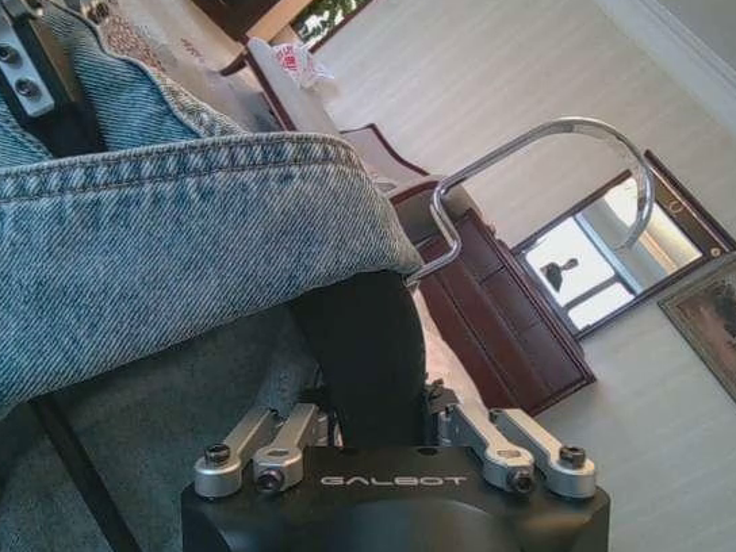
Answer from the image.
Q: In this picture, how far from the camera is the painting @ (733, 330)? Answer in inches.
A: Around 113.2 inches.
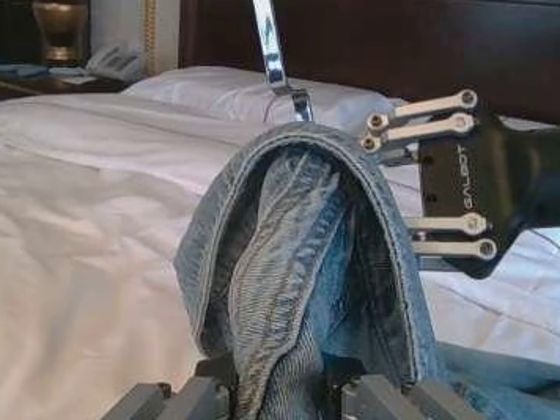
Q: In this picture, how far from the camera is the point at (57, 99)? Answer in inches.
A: Around 59.1 inches.
